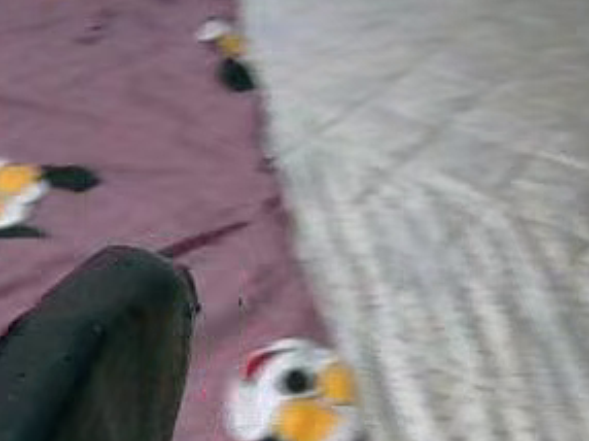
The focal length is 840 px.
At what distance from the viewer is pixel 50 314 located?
8.0 centimetres

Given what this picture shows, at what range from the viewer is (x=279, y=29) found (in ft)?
3.139

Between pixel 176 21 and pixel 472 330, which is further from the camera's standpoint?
pixel 176 21

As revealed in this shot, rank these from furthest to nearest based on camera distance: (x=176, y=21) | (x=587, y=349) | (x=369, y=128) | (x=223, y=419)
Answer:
(x=176, y=21), (x=369, y=128), (x=587, y=349), (x=223, y=419)

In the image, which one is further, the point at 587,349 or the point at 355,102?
the point at 355,102

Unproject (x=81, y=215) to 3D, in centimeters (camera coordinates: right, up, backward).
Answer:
(-15.7, 0.4, -65.4)

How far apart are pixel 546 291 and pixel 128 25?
526mm

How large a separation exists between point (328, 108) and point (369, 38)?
0.166 m

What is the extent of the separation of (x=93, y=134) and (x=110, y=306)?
0.685m

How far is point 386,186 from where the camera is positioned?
71.0cm

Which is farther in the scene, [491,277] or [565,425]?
[491,277]

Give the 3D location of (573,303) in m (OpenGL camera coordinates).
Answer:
(0.202, -0.060, -0.588)

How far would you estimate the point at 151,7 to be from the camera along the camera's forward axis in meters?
0.931

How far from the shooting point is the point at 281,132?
78.3cm

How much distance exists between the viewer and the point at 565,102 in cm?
82.3

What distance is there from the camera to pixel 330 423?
19.36 inches

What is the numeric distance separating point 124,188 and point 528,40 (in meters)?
0.507

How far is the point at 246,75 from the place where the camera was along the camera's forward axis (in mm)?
816

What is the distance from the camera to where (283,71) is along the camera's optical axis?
88.0 cm

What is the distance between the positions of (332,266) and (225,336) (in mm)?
120

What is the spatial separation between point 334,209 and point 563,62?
368mm

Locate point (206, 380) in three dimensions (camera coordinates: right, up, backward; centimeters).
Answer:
(-5.1, -9.6, -51.8)

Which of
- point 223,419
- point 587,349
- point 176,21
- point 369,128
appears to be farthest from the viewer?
point 176,21
